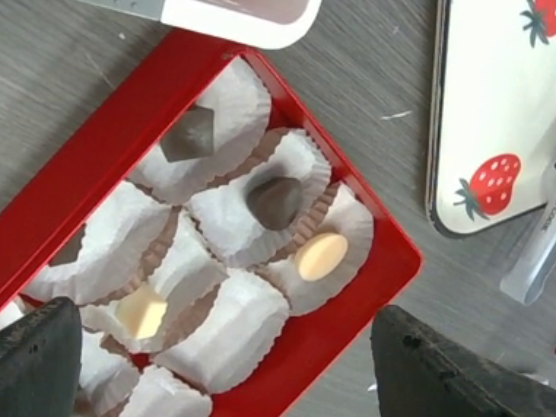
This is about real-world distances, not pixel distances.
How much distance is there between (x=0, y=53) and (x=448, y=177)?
311mm

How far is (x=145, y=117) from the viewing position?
283mm

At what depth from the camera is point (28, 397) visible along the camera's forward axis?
0.350ft

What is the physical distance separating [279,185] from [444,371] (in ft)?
0.91

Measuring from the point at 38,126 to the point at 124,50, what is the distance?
5.7 cm

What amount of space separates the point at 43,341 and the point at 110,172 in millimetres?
167

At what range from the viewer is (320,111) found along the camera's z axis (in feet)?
1.27

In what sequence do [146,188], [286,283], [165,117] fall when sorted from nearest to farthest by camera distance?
[165,117] < [146,188] < [286,283]

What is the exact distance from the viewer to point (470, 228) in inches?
19.17

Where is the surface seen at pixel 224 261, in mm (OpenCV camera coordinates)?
(-33, 33, 382)

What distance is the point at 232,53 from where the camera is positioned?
27.4 cm

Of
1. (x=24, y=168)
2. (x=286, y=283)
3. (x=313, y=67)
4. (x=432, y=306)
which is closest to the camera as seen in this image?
(x=24, y=168)

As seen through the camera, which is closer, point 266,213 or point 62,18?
point 62,18

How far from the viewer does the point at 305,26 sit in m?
0.26

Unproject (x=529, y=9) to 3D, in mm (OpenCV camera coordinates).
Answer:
(165, -131, 433)

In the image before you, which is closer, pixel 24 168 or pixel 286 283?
pixel 24 168

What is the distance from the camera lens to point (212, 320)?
395 mm

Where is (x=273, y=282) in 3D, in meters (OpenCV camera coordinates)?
(-0.004, 0.048, 0.406)

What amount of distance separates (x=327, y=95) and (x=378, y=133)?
0.170 feet

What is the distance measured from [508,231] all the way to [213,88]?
0.31m

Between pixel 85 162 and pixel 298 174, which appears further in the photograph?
pixel 298 174

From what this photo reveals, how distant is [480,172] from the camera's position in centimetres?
47.8

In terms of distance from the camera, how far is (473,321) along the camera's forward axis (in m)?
0.56
